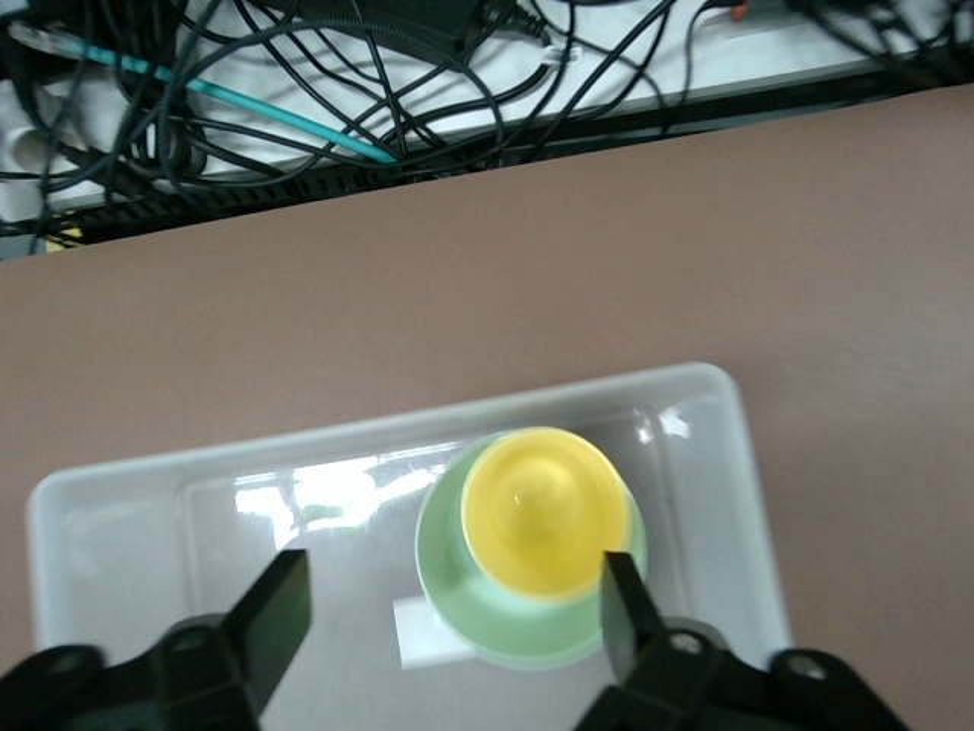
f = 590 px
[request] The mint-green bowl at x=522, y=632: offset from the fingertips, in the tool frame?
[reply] 1.0 in right, 3.0 in down, 4.6 in forward.
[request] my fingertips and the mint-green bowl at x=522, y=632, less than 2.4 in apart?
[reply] Nope.
